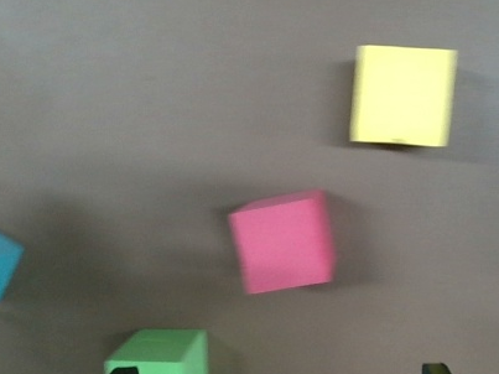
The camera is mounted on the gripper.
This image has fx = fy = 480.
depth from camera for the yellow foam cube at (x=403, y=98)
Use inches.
12.1 inches.
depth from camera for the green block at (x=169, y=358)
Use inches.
14.2 inches.
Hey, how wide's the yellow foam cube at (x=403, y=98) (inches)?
2.5 inches.
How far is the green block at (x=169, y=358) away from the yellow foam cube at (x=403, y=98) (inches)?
10.0 inches.
